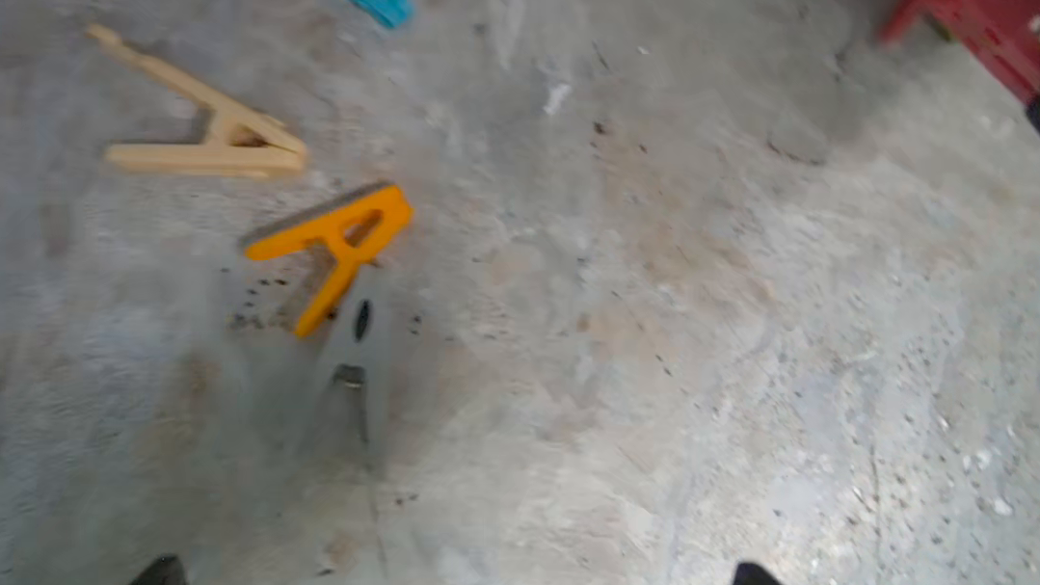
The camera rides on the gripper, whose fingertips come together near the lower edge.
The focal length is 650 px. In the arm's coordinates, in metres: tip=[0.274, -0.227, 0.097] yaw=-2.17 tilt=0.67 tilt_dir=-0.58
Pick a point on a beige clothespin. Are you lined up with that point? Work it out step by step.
Beige clothespin: pixel (247, 146)
Going straight down, the gripper lands at: (460, 465)
Offset right in the picture ≈ -0.065 m
Offset up in the picture ≈ 0.088 m
Picture right, in the arm's axes = (cos(yaw), sin(yaw)) = (cos(-2.17), sin(-2.17)) = (-0.564, -0.826)
Picture up, in the arm's axes = (-sin(yaw), cos(yaw)) = (0.826, -0.564)
Move = offset right × picture right + offset up × picture up = -0.065 × (-0.564, -0.826) + 0.088 × (0.826, -0.564) = (0.109, 0.004) m
Goal = tip + move = (0.274, -0.227) + (0.109, 0.004) = (0.383, -0.223) m
Length of the move = √(0.109² + 0.004²) = 0.109 m
Lined up (within 0.02 m)? 0.109 ≥ 0.02, so no
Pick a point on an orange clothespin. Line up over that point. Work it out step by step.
Orange clothespin: pixel (356, 226)
Going straight down, the gripper lands at: (460, 465)
Offset right in the picture ≈ -0.031 m
Offset up in the picture ≈ 0.065 m
Picture right, in the arm's axes = (cos(yaw), sin(yaw)) = (cos(-2.17), sin(-2.17)) = (-0.564, -0.826)
Picture up, in the arm's axes = (-sin(yaw), cos(yaw)) = (0.826, -0.564)
Move = offset right × picture right + offset up × picture up = -0.031 × (-0.564, -0.826) + 0.065 × (0.826, -0.564) = (0.071, -0.011) m
Goal = tip + move = (0.274, -0.227) + (0.071, -0.011) = (0.345, -0.238) m
Length of the move = √(0.071² + (-0.011)²) = 0.072 m
Lined up before moving (within 0.02 m)? 0.072 ≥ 0.02, so no
